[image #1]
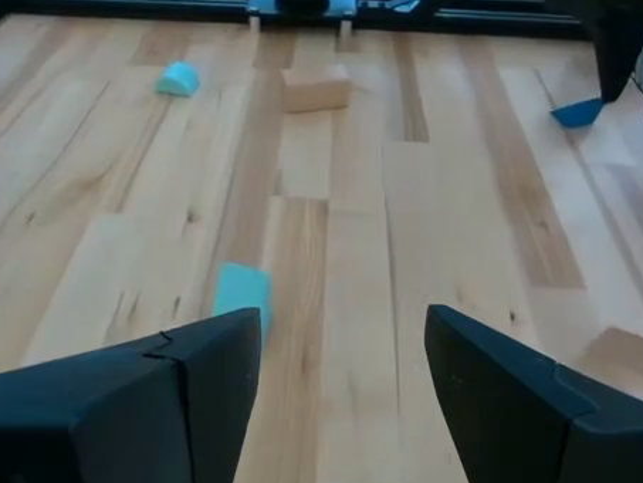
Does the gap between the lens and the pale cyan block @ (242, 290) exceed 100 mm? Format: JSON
{"value": true}
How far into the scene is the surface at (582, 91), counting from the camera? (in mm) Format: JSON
{"value_mm": 488}
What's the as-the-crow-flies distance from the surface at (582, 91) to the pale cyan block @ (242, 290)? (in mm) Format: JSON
{"value_mm": 430}
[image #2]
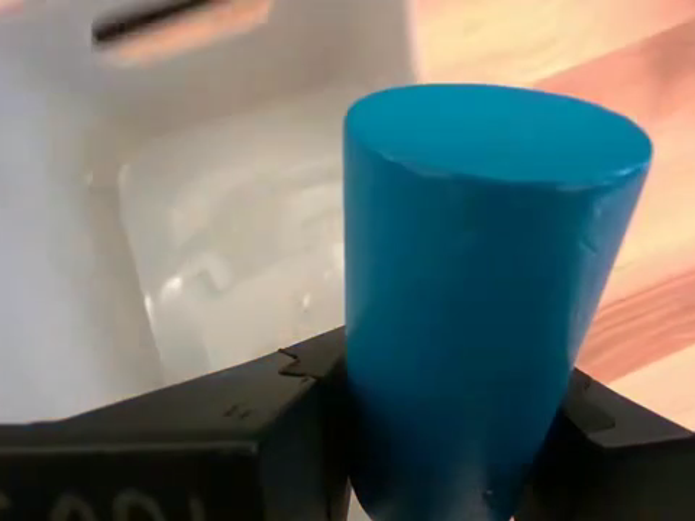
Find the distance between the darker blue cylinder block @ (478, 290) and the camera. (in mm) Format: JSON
{"value_mm": 52}
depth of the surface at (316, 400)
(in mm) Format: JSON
{"value_mm": 64}
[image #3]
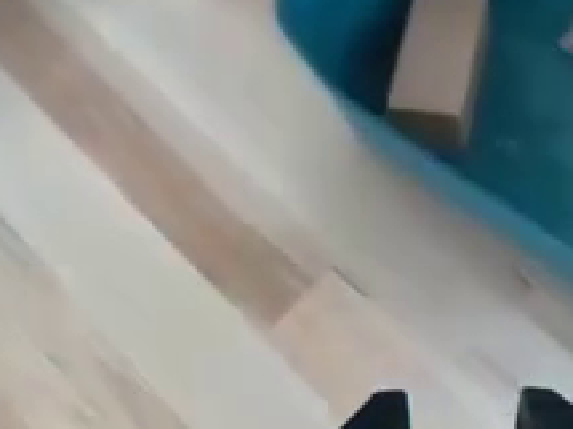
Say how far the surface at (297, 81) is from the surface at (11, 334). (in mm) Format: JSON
{"value_mm": 162}
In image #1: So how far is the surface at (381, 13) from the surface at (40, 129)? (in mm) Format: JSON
{"value_mm": 392}
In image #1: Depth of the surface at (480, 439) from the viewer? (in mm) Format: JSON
{"value_mm": 80}
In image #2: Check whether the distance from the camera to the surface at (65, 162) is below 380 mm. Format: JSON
{"value": true}
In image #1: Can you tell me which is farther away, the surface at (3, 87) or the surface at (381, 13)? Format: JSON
{"value": "surface at (381, 13)"}
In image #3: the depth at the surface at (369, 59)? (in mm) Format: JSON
{"value_mm": 362}
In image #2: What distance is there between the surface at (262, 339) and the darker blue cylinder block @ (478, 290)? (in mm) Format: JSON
{"value_mm": 155}
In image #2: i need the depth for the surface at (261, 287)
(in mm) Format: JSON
{"value_mm": 199}
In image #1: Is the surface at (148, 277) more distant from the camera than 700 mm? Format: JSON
{"value": false}
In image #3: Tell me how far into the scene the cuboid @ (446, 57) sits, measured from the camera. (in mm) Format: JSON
{"value_mm": 339}
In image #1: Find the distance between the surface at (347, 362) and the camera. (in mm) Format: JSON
{"value_mm": 271}
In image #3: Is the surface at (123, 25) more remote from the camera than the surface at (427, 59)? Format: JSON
{"value": true}
